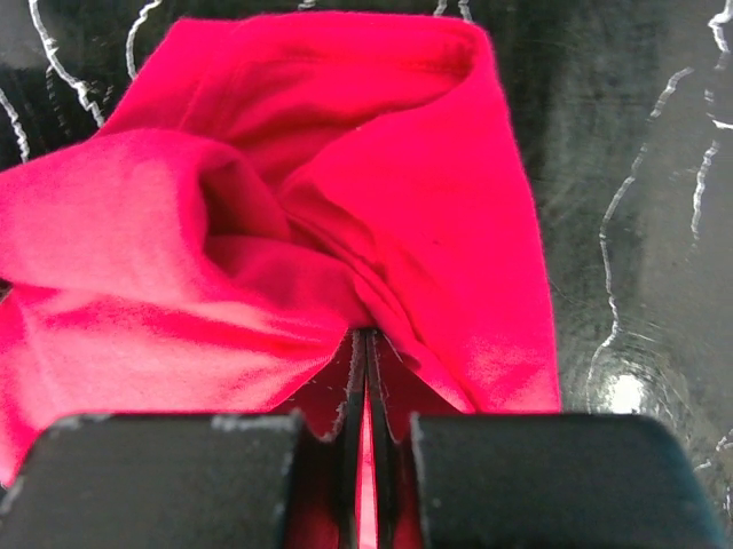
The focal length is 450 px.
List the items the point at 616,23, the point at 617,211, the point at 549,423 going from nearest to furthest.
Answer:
the point at 549,423
the point at 616,23
the point at 617,211

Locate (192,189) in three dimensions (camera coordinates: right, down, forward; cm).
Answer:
(-4.5, -2.3, 11.4)

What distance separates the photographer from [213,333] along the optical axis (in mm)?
146

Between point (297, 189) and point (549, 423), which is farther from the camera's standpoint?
point (297, 189)

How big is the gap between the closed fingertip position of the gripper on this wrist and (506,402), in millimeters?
52

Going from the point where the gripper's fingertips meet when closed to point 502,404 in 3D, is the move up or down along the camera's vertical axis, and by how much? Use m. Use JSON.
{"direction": "down", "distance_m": 0.023}

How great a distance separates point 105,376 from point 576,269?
0.535ft

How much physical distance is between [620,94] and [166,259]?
0.122 metres

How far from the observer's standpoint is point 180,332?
0.481 ft

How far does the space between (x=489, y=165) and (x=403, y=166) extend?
0.023m

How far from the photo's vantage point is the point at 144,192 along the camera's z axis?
0.111 metres

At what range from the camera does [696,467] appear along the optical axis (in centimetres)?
16.6

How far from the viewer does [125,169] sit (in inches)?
4.38

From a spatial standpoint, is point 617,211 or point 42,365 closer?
point 617,211

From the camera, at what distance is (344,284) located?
139 mm

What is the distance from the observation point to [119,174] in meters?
0.112

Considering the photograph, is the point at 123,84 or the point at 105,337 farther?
the point at 105,337

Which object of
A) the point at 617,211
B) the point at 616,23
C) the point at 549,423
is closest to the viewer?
the point at 549,423

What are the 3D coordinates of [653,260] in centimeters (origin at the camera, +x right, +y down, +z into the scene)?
(8.2, -0.6, 12.9)

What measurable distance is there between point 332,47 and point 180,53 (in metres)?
0.040

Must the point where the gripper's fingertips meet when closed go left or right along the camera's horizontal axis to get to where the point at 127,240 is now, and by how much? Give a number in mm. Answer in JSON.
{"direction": "left", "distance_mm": 62}

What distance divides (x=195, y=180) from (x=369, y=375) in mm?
66

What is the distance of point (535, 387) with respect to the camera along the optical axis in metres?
0.150

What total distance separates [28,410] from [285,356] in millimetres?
107

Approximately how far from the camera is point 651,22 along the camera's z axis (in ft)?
0.335

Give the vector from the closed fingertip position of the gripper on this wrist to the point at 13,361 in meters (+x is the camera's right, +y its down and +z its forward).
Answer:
(-0.126, 0.010, 0.010)

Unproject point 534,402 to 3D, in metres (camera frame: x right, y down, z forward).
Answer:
(0.055, 0.041, 0.151)
